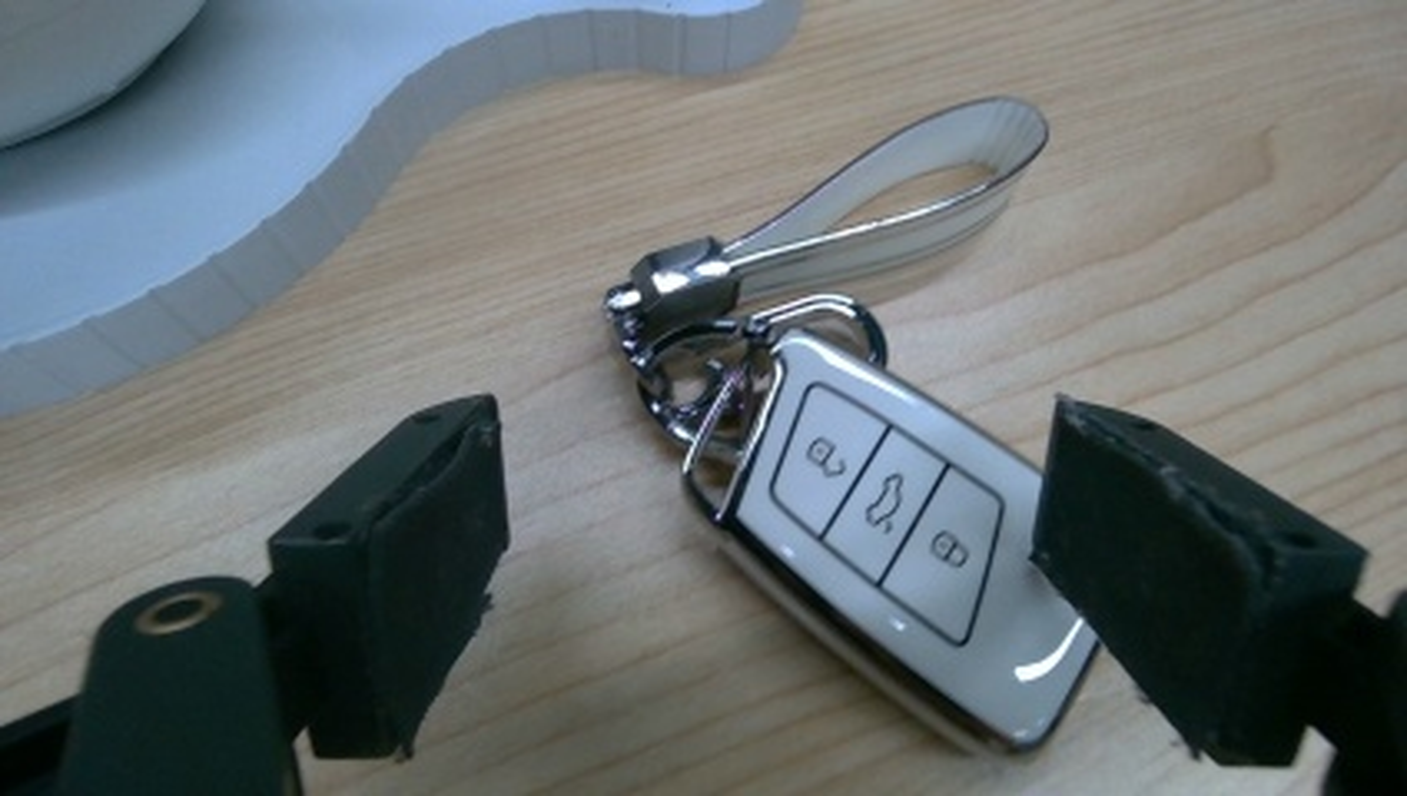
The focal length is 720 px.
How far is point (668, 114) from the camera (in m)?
0.159
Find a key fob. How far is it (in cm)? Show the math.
Position in the image: (897, 532)
Endpoints: (747, 445), (1087, 663)
Apparent size = sqrt((1087 - 747)^2 + (663 - 445)^2) = 404 px
Real size: about 5.3 cm
Distance from the camera = focal length * real size / apparent size = 720 * 5.3 / 404 = 9.4 cm
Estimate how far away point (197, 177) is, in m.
0.126
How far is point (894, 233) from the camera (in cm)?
13.9
